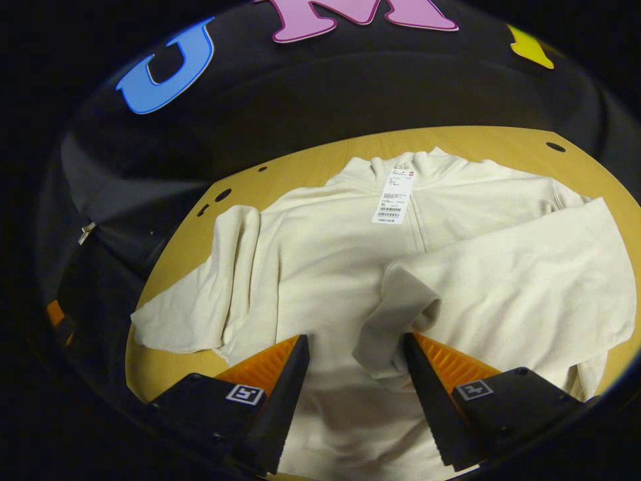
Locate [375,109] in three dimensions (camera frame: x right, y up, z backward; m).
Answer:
(0.110, 0.336, -0.389)

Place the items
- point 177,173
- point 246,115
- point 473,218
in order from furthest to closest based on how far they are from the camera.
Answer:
point 177,173 > point 246,115 > point 473,218

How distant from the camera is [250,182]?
19.66 inches

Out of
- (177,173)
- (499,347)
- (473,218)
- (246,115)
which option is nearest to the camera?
(499,347)

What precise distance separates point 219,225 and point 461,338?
329 millimetres

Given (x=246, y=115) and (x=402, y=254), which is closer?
(x=402, y=254)

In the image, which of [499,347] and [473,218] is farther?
[473,218]

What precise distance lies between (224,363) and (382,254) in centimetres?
22.8

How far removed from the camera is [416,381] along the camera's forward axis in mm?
87

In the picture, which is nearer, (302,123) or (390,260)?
(390,260)

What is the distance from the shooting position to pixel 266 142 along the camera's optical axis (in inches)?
19.30

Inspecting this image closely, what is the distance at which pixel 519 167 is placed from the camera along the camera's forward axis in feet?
0.727

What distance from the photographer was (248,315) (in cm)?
21.2

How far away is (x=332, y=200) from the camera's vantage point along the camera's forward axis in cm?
29.4

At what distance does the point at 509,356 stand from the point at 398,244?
0.532 ft

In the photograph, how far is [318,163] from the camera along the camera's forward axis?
1.431 ft

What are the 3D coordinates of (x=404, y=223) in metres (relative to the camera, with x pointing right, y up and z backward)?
(0.093, 0.022, -0.227)

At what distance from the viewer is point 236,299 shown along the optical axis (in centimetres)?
23.4

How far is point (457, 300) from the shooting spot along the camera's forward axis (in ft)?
0.451

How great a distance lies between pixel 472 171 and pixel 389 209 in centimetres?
14.6

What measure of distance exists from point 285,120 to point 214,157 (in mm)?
234

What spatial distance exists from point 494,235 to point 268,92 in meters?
0.501

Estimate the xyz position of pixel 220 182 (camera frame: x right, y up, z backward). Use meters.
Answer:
(-0.324, 0.207, -0.612)
